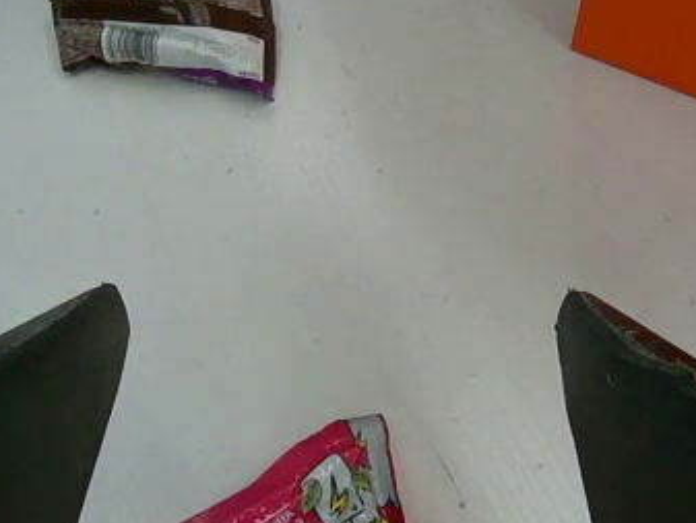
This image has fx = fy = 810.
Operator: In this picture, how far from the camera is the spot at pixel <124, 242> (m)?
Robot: 0.379 m.
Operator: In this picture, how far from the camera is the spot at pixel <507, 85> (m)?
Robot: 0.394 m.
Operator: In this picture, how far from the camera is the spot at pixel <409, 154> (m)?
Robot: 0.384 m.
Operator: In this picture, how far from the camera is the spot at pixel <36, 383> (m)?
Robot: 0.113 m.
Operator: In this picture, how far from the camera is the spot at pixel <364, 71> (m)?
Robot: 0.405 m.
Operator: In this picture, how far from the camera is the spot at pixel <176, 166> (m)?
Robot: 0.392 m.
